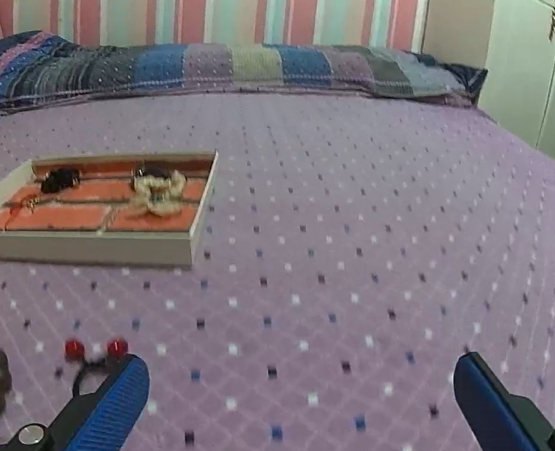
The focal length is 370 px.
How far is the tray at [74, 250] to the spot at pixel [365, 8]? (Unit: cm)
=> 184.8 cm.
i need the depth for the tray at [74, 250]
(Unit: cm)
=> 33.5 cm.
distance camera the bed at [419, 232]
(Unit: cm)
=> 43.9 cm.
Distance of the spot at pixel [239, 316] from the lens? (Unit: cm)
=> 29.5 cm.
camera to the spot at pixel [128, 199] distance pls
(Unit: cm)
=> 47.1 cm.
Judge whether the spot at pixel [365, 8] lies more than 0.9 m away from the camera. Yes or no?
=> Yes.
